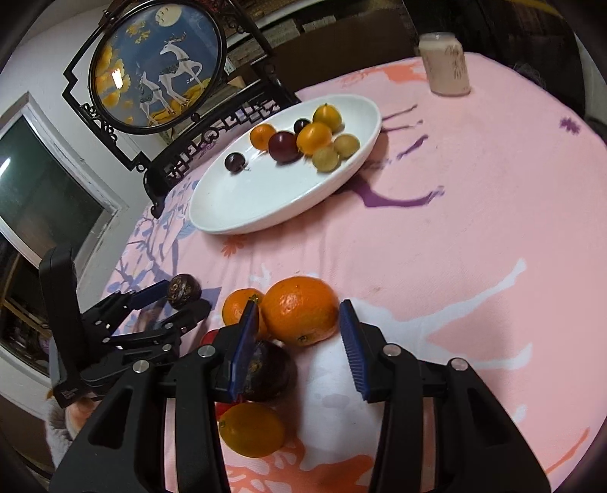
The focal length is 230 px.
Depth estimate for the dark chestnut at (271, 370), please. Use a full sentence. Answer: The camera depth at the dark chestnut at (271, 370) is 121 mm.
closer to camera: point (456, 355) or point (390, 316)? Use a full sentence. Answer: Weighing point (456, 355) against point (390, 316) for camera distance, the nearer is point (456, 355).
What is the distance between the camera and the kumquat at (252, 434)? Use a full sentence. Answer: The kumquat at (252, 434) has a depth from the camera of 90 mm.
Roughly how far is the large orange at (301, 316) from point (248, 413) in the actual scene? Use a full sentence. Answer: In the real scene, the large orange at (301, 316) and point (248, 413) are separated by 64 mm, point to point.
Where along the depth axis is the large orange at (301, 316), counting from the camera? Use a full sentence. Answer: The large orange at (301, 316) has a depth from the camera of 119 mm.
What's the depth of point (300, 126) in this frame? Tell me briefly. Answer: Point (300, 126) is at a depth of 264 mm.
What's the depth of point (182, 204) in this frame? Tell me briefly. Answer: The camera sees point (182, 204) at a depth of 380 mm.
